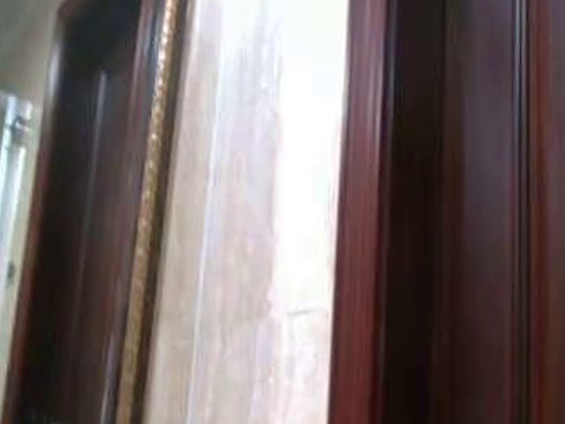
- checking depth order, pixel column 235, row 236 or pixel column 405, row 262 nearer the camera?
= pixel column 405, row 262
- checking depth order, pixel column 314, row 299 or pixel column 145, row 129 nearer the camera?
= pixel column 314, row 299
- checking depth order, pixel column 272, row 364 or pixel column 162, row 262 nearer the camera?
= pixel column 272, row 364
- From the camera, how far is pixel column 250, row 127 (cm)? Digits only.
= 99.1
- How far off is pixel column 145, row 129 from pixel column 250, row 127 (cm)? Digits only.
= 17.7
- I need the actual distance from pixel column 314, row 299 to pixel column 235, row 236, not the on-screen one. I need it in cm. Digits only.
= 23.8
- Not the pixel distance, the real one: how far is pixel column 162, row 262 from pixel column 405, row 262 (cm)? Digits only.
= 47.3
